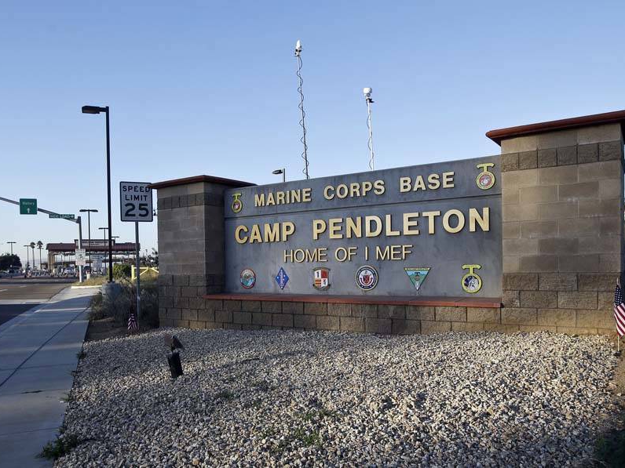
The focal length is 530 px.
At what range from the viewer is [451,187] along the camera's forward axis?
10.2 metres

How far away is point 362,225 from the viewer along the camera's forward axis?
443 inches

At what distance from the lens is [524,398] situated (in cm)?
546

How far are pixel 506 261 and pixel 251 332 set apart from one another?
544cm

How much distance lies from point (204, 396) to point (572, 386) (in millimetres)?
4184

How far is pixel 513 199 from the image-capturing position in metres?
9.21

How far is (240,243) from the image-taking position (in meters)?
13.1

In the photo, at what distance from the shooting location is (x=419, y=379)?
635 cm

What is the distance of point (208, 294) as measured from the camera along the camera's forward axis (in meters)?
12.9

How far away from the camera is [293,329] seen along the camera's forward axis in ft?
37.5

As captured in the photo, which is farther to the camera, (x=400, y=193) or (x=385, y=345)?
(x=400, y=193)

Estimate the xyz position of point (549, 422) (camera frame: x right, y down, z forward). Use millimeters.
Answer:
(2129, 1696, 4814)

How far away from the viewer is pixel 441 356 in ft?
24.4

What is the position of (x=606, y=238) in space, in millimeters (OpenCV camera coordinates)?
(4649, 75, 8479)

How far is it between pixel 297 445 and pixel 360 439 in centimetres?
56

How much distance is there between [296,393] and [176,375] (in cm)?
225

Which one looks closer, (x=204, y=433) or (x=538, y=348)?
(x=204, y=433)

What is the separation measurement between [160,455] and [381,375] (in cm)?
289

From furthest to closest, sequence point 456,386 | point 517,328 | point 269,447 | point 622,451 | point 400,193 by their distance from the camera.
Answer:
point 400,193, point 517,328, point 456,386, point 269,447, point 622,451

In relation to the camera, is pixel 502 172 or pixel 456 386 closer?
pixel 456 386

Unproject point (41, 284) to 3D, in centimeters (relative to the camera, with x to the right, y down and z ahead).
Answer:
(-2623, 486, 5080)

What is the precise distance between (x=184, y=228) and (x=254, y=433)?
898 centimetres

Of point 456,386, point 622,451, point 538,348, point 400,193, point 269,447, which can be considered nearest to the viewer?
point 622,451
